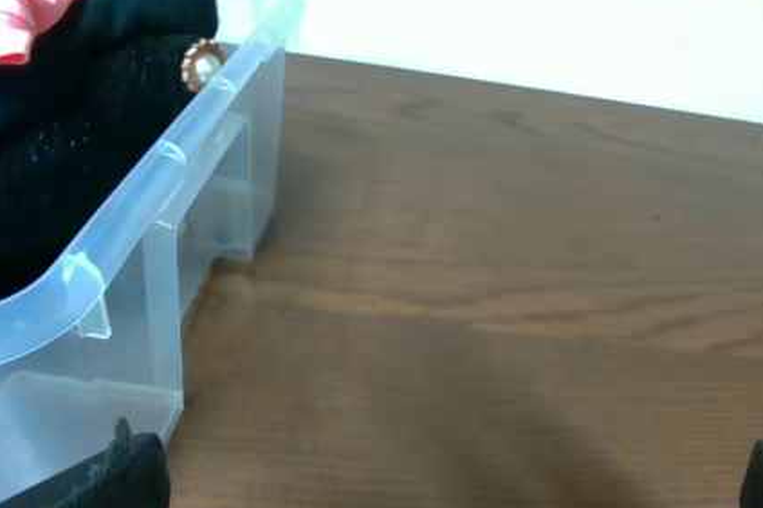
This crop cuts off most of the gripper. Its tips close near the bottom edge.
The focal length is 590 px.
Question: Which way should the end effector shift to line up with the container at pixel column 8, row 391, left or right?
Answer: From what I can see, left.

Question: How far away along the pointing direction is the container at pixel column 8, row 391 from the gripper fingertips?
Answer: Estimated 6.3 centimetres.

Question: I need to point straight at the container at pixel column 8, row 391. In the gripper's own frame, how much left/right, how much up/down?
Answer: You'd move 12.6 centimetres to the left and 2.8 centimetres down.

